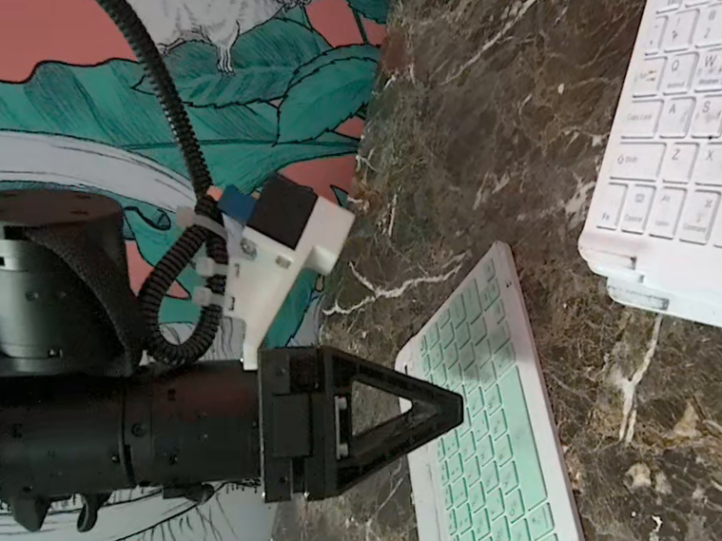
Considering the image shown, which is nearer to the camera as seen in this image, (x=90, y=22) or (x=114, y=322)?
(x=114, y=322)

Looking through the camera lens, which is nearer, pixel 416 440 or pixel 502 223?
pixel 416 440

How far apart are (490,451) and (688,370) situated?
0.497 feet

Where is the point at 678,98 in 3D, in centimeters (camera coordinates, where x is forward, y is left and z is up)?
(24.8, -12.9, 6.6)

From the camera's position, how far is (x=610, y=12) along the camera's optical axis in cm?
38.5

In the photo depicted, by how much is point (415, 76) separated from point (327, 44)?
17.4cm

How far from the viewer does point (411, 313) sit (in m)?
0.532

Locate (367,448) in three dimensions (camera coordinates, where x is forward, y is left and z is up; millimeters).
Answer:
(306, -5, -80)

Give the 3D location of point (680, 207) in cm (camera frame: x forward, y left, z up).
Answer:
(23.5, -12.5, 2.4)

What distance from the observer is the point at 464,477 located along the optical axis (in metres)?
0.404

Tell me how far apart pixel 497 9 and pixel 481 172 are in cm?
12.8

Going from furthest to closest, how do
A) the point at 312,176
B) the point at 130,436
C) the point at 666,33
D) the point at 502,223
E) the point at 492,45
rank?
1. the point at 312,176
2. the point at 492,45
3. the point at 502,223
4. the point at 130,436
5. the point at 666,33

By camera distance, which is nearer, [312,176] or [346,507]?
[346,507]

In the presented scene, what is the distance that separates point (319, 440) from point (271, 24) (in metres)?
0.561

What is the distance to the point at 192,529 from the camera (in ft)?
2.432

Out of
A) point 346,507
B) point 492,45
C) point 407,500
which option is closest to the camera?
point 407,500

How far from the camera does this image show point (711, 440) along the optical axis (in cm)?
24.6

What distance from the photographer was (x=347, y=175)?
79.0cm

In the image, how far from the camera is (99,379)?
301 millimetres

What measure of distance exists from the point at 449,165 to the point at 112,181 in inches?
13.80

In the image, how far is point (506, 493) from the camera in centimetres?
36.1

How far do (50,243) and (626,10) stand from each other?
0.315 metres

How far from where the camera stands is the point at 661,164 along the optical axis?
0.820ft
